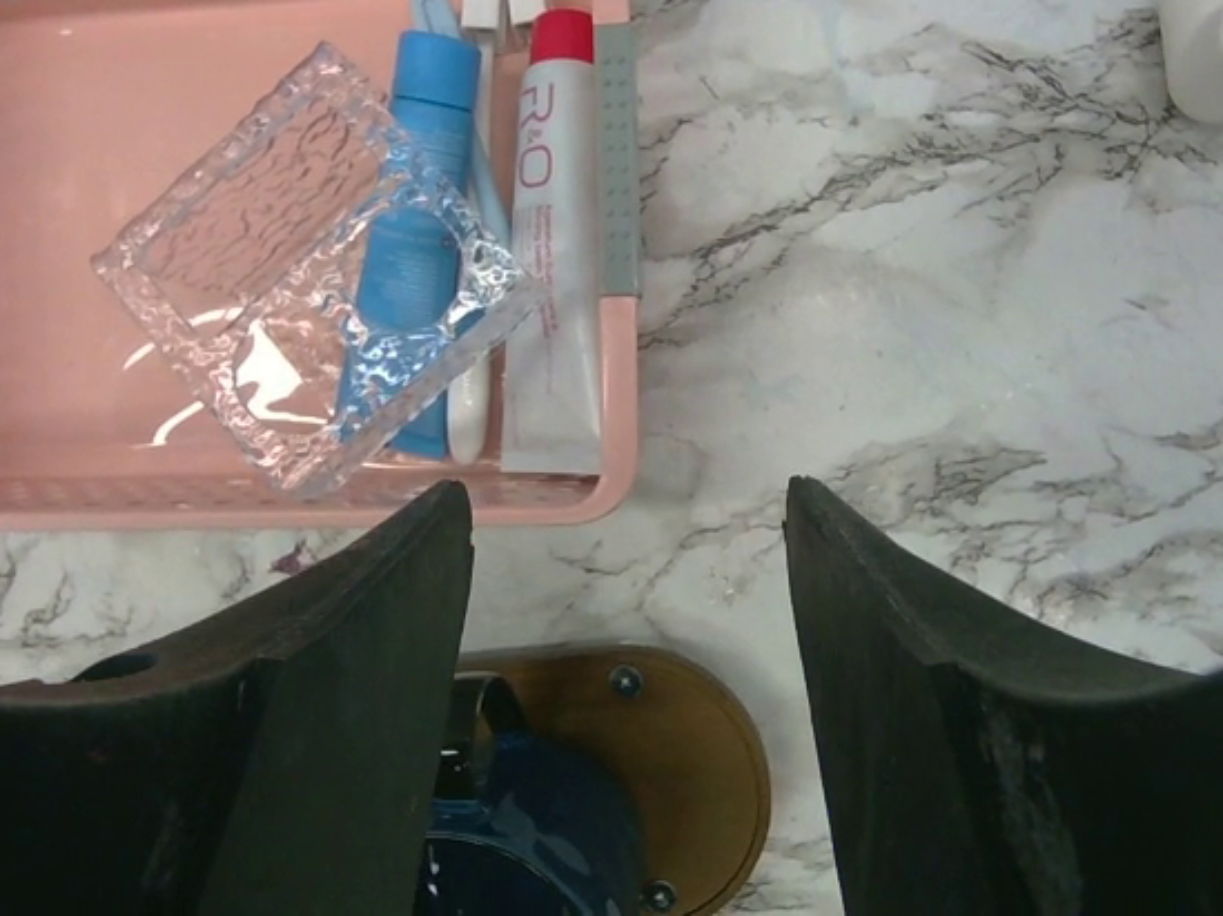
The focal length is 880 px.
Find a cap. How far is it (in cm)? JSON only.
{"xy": [439, 67], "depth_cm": 29.4}
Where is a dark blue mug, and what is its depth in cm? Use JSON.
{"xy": [533, 836], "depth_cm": 23.4}
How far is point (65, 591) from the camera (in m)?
0.36
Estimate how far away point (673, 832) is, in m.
0.30
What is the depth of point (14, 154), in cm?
35.9
